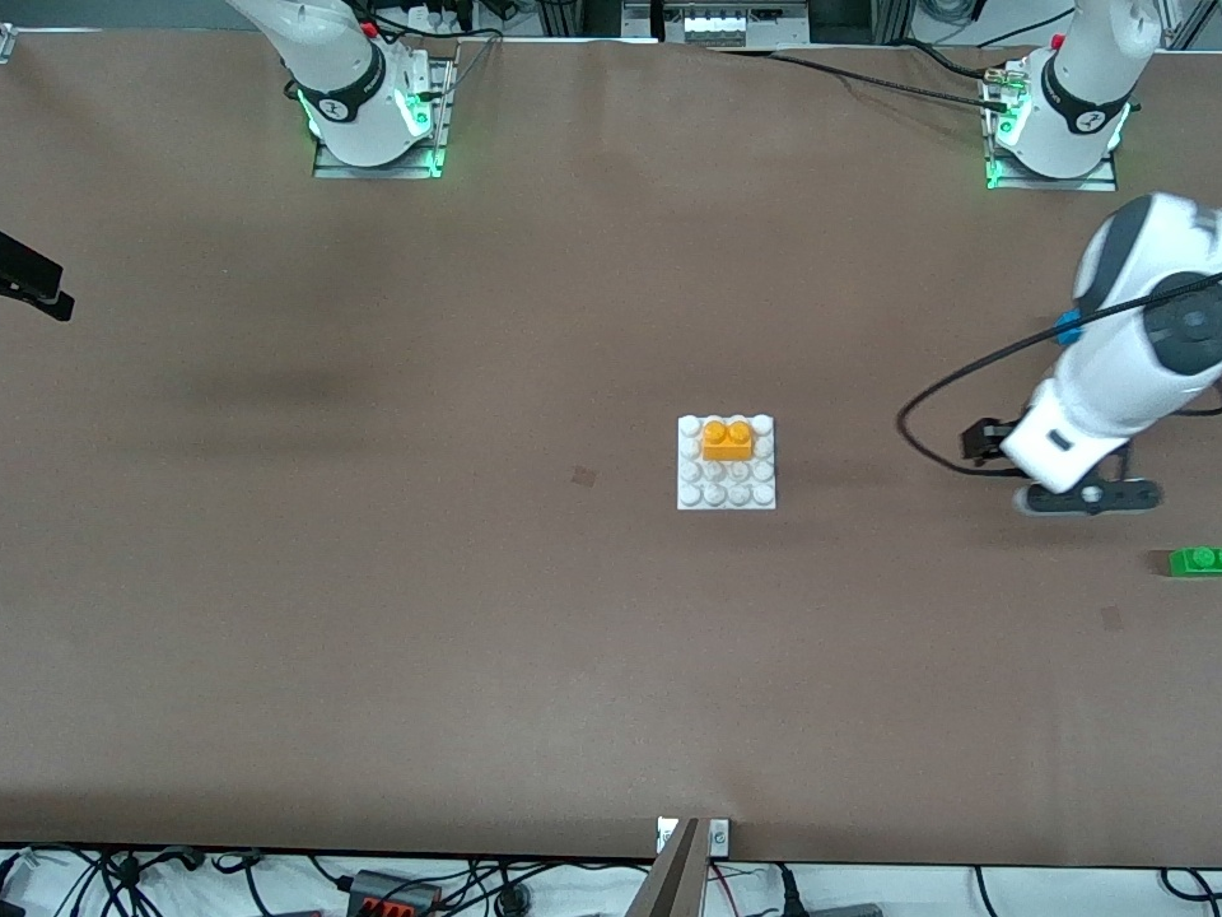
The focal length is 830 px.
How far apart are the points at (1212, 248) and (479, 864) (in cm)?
94.8
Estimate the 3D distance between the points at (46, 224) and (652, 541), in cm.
103.8
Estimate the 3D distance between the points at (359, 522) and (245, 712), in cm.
26.1
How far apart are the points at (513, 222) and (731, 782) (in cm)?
84.1
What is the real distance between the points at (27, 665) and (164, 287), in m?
0.539
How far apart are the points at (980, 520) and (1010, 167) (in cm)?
56.9
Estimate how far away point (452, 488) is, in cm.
110.5
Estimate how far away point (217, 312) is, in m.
1.194
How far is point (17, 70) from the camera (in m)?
1.338
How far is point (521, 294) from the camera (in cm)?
120.1
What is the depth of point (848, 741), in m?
1.003
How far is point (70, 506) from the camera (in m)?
1.097
